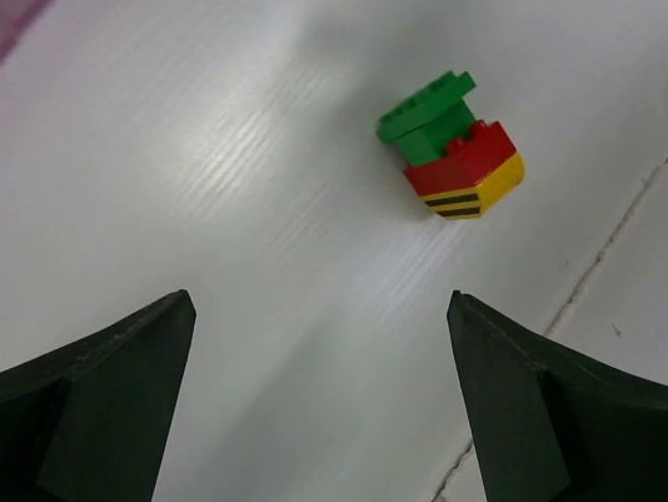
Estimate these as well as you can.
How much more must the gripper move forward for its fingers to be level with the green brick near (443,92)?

125 mm

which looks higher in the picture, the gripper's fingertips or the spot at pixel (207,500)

the gripper's fingertips

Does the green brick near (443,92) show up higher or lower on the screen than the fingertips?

higher

